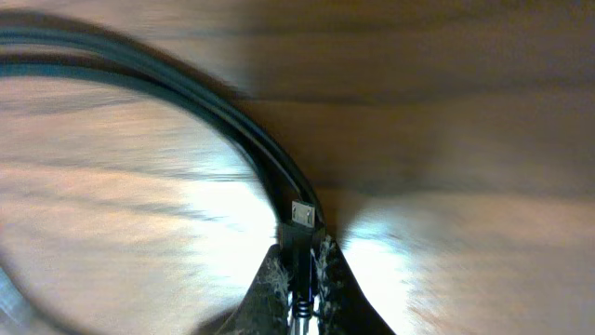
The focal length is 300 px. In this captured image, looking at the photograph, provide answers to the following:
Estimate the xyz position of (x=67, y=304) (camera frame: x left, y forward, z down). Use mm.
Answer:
(100, 131, 61)

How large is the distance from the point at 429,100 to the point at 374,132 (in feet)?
0.05

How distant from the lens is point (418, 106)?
0.245 ft

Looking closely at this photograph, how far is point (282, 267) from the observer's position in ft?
0.26

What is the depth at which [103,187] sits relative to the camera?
3.89 inches

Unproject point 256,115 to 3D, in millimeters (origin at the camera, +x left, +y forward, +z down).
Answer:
(10, 81, -13)

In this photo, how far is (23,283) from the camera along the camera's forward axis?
0.13 meters

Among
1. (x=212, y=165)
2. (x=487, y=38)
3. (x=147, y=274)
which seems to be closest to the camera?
(x=487, y=38)

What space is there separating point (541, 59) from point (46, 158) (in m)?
0.14

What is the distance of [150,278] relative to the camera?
11.6cm

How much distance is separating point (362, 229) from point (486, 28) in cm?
6.1

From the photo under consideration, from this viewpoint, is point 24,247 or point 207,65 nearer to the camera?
point 207,65

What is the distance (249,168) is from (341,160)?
2.7cm

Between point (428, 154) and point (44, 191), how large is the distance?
124 mm

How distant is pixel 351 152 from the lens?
3.24 inches

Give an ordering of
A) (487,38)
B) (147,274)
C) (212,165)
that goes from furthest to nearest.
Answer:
(147,274), (212,165), (487,38)

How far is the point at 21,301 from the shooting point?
0.13 metres

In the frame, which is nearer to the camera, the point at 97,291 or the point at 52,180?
the point at 52,180

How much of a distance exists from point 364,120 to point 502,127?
0.112ft

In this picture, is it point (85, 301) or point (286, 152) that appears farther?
point (85, 301)

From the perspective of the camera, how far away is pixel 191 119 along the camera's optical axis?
0.08 metres

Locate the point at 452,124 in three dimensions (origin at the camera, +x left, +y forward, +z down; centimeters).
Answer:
(-4.0, 7.6, -1.1)

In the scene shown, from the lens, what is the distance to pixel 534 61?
6.7 cm
